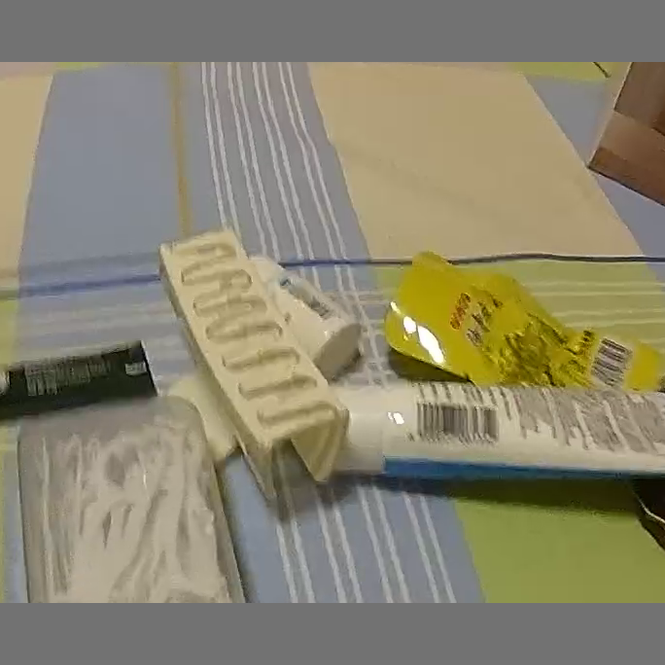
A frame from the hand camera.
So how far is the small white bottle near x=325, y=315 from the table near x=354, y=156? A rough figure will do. 13 centimetres
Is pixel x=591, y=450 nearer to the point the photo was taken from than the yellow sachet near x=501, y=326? Yep
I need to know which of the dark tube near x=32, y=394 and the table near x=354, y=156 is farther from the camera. The table
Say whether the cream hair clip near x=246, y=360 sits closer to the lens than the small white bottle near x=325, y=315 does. Yep
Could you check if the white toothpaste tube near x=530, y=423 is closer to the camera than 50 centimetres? Yep
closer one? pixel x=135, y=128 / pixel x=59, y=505 Pixel x=59, y=505
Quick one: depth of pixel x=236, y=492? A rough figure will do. 22 centimetres
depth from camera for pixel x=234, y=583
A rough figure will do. 18 centimetres
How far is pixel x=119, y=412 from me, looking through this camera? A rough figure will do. 21 centimetres
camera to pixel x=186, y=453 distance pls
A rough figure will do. 20 centimetres
